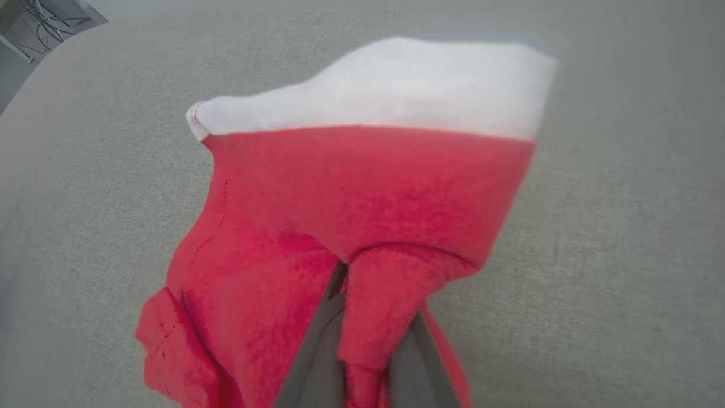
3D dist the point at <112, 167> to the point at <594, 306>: 37.7 cm
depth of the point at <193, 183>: 22.4 cm
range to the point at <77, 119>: 33.7 cm
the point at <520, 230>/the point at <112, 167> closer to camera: the point at <520, 230>
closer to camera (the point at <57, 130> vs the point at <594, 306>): the point at <594, 306>
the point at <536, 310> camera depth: 13.7 cm
